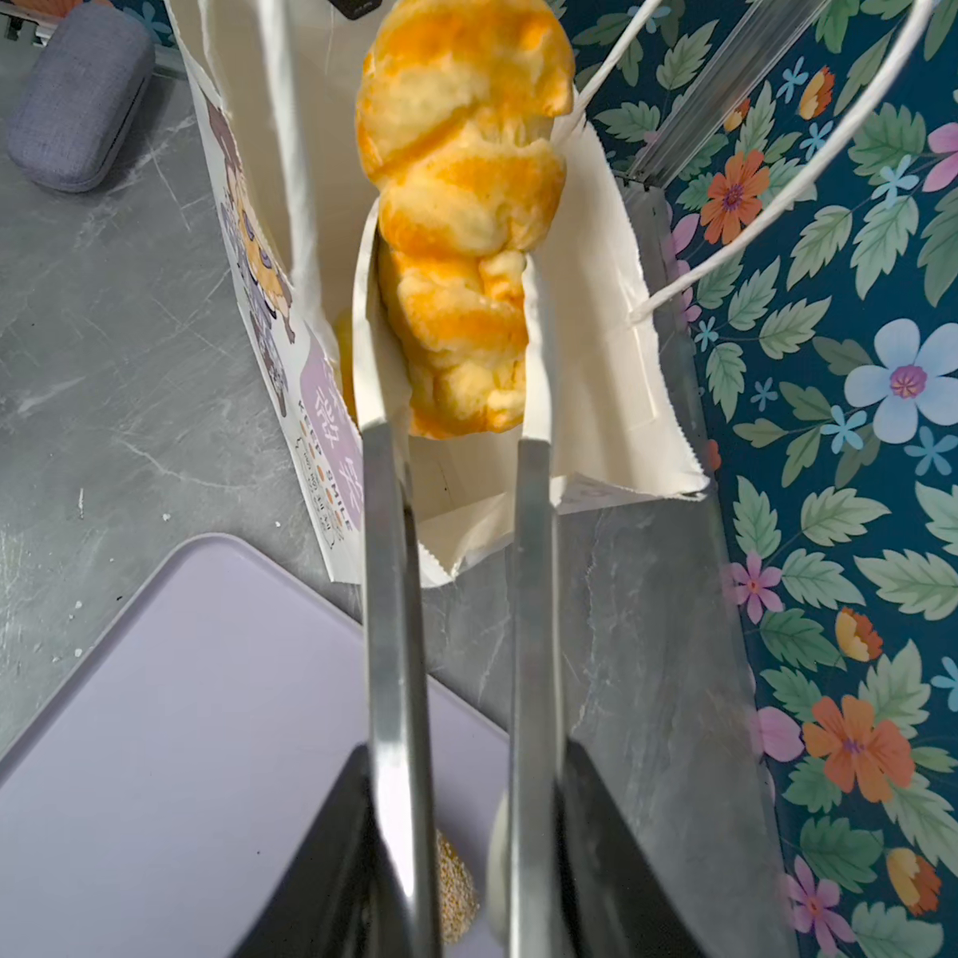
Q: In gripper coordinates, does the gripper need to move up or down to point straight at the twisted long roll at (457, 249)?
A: up
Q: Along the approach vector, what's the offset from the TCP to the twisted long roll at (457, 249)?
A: 60 millimetres
